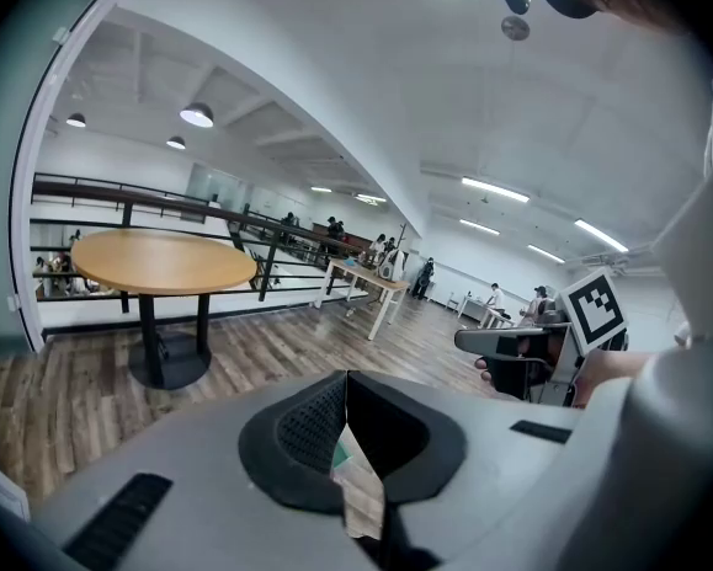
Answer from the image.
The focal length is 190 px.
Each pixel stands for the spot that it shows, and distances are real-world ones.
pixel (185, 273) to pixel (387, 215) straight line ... 266.1 in
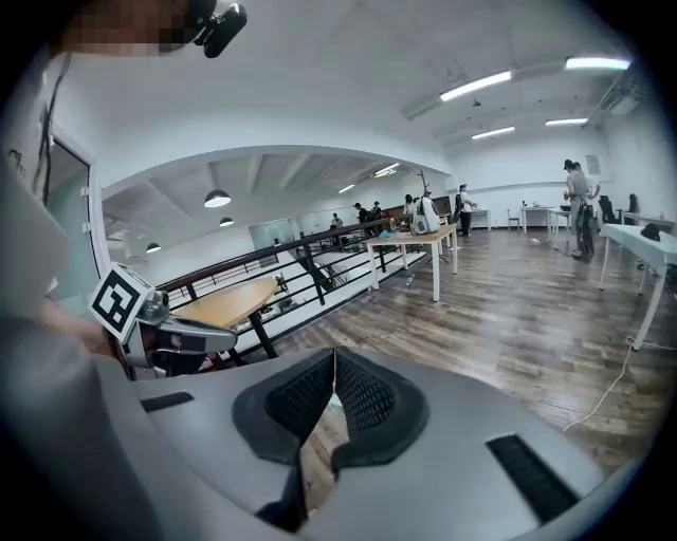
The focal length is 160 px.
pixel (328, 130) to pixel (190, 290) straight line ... 104.5 in
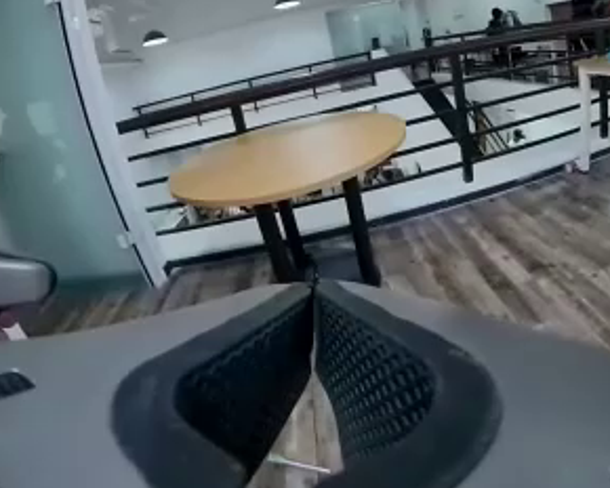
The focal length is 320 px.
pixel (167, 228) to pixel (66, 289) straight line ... 32.8 in
